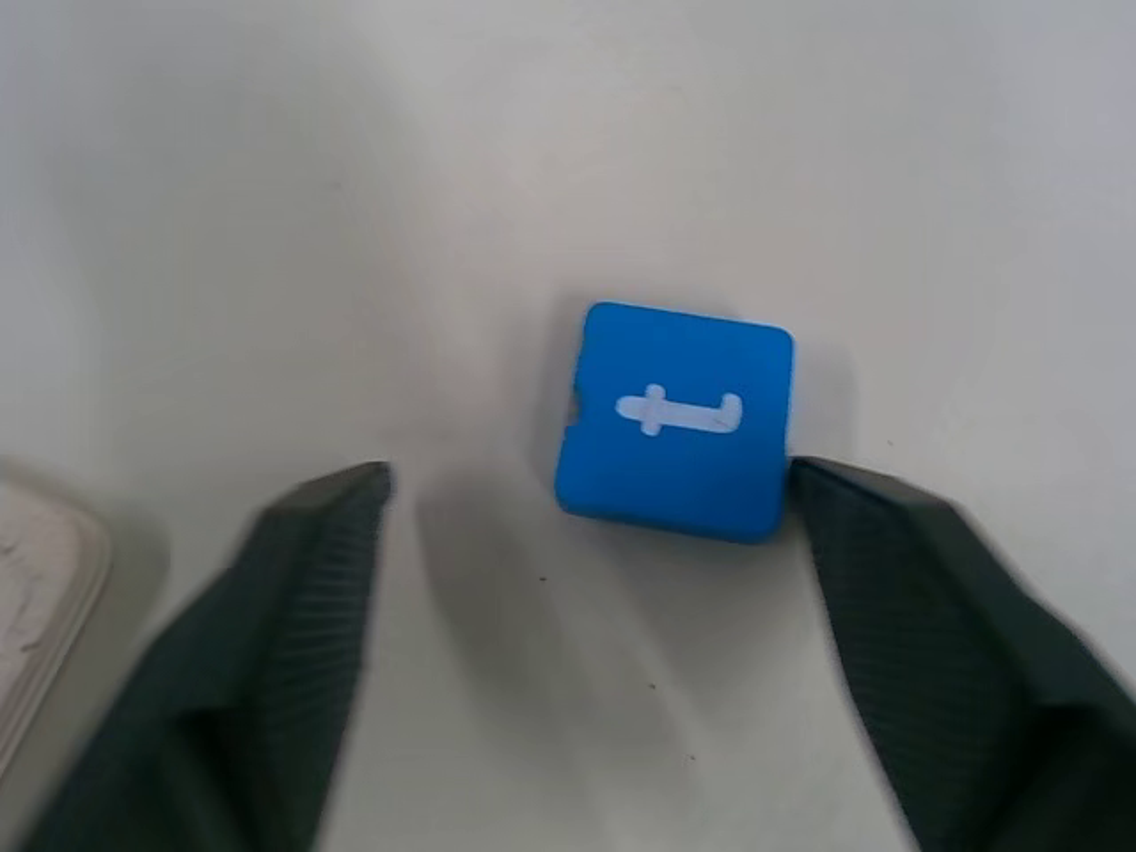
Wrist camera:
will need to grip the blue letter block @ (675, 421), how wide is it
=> Approximately 1.2 in.
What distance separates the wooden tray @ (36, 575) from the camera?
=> Approximately 4.0 in.
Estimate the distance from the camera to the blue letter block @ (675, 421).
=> Approximately 4.0 in.
